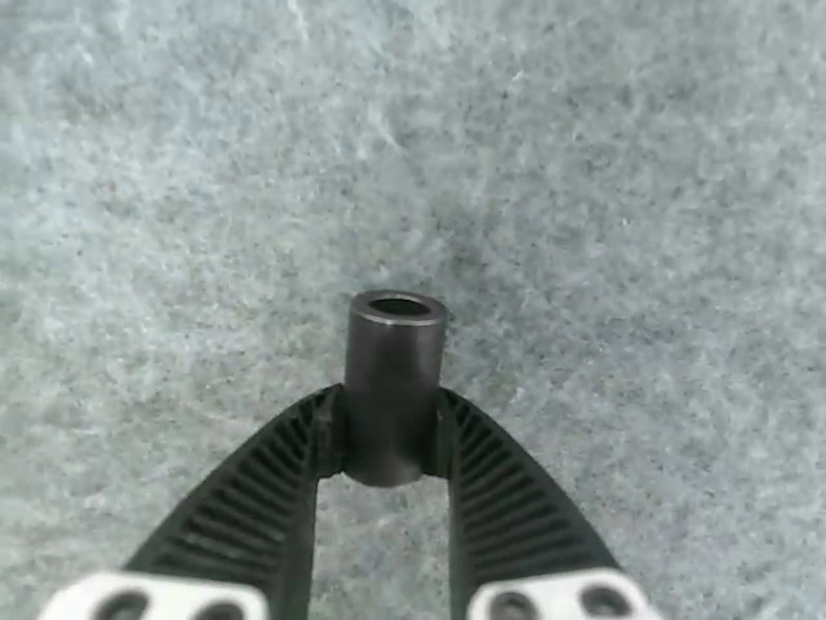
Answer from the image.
**Report the longest visible dimension of the dark sleeve at <394, 376>. Roughly is fine.**
about 4 centimetres

**What's the dark sleeve at <394, 376>'s width? Roughly is fine.**
about 2 centimetres

**Depth to the dark sleeve at <394, 376>, please. Roughly is fine.**
about 11 centimetres

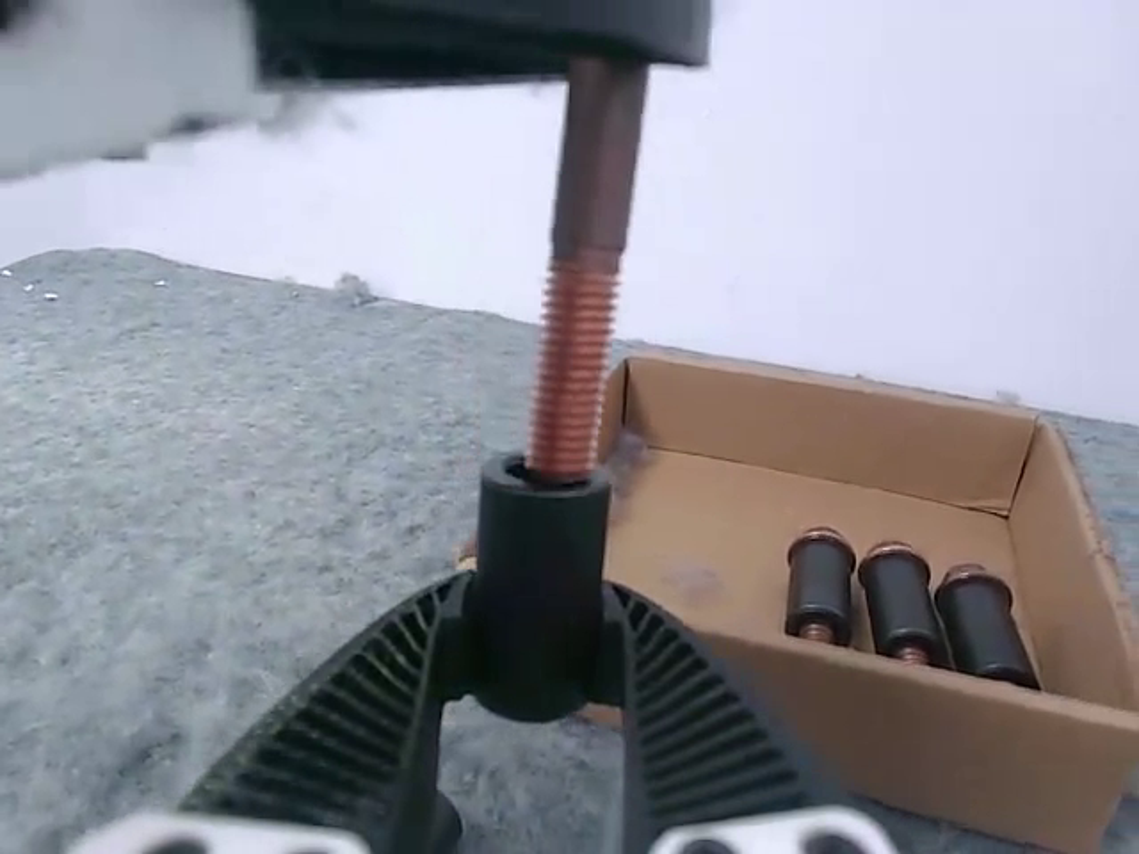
**Report the longest visible dimension of the bolt at <573, 356>. Roughly is fine.**
about 5 centimetres

**Depth to the sleeve at <538, 550>, please. Roughly is fine.**
about 11 centimetres

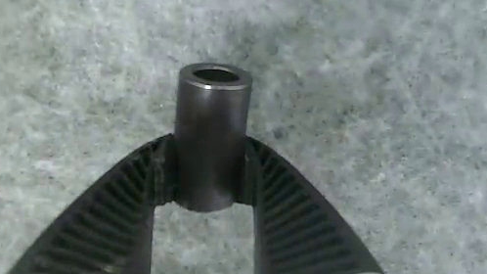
**Report the longest visible dimension of the sleeve at <211, 132>. Roughly is fine.**
about 4 centimetres

**Depth to the sleeve at <211, 132>, please. Roughly is fine.**
about 11 centimetres

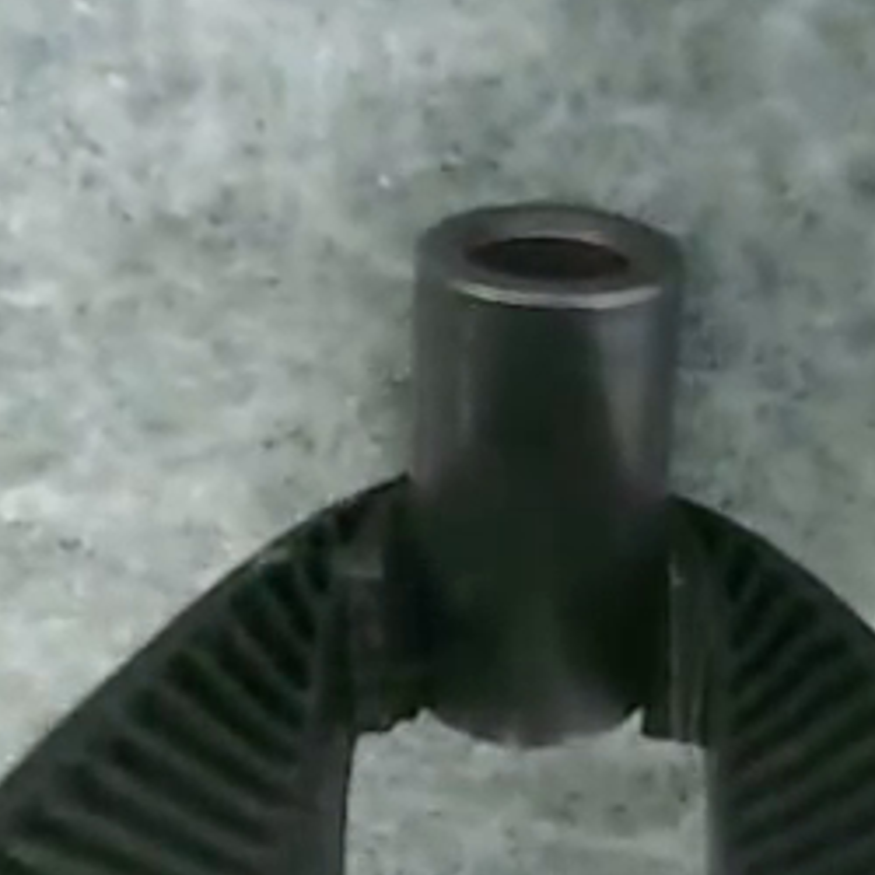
**Depth to the dark sleeve at <544, 407>, please. Roughly is fine.**
about 11 centimetres

